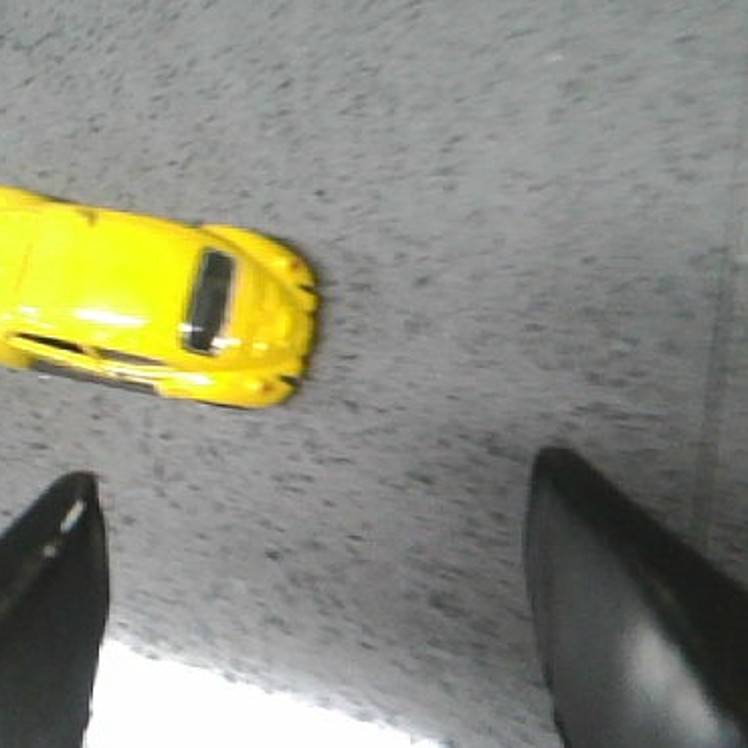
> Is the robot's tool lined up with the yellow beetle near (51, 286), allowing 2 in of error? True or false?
false
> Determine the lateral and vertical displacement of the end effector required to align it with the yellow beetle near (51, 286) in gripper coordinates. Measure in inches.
left: 2.7 and down: 0.9
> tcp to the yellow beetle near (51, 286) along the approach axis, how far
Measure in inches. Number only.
5.2
